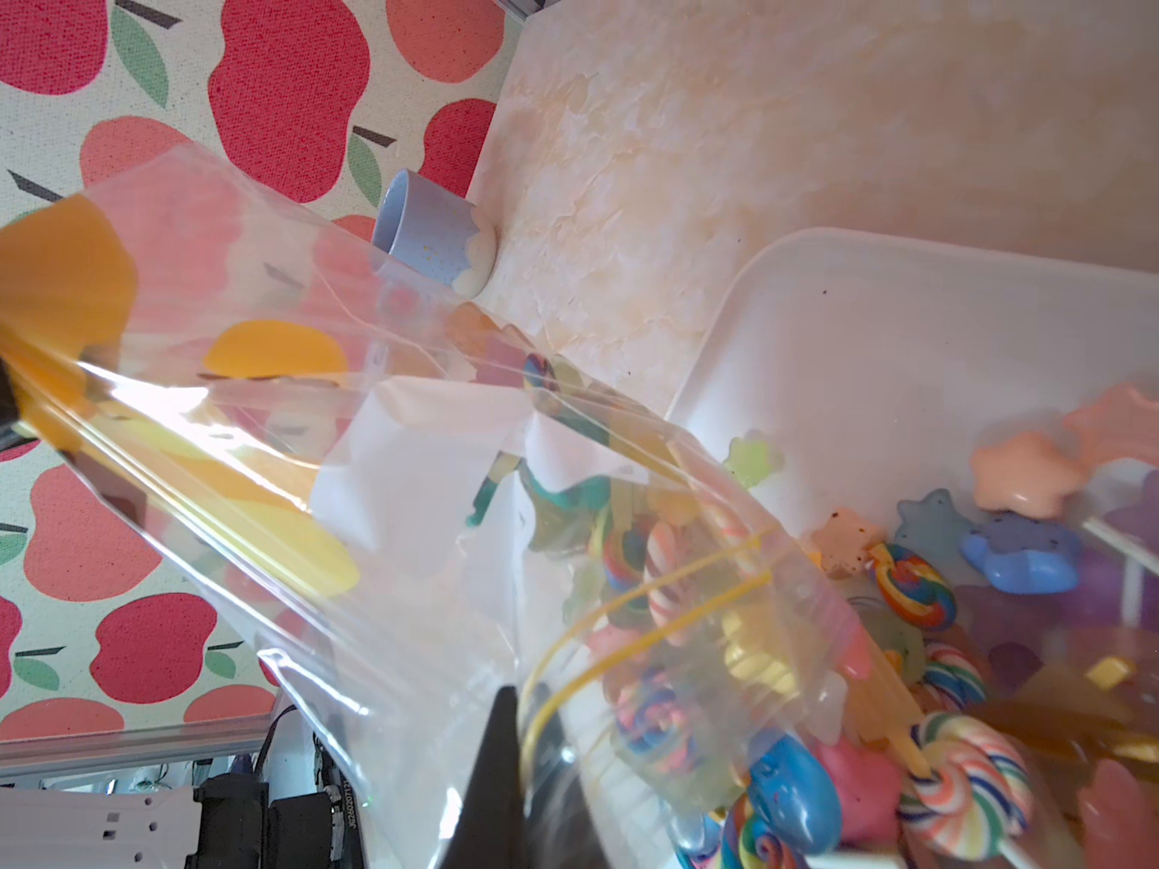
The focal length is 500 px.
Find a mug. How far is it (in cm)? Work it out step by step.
Location: (432, 231)
Endpoints: (382, 202), (492, 264)
Apparent size = √((492 − 382)² + (264 − 202)²) = 126 px
True size ≈ 11.6 cm
Depth = focal length × true size ÷ apparent size = 500 × 11.6 ÷ 126 = 46.0 cm
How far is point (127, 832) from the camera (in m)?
0.355
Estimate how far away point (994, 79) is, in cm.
17.5
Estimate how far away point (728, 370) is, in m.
0.235
